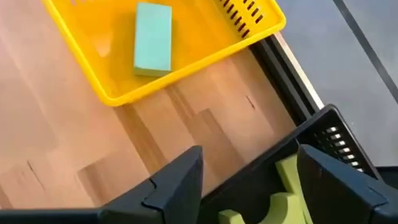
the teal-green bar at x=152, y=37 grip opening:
1.2 inches
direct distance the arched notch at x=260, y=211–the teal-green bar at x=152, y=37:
6.8 inches
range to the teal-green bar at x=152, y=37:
8.3 inches
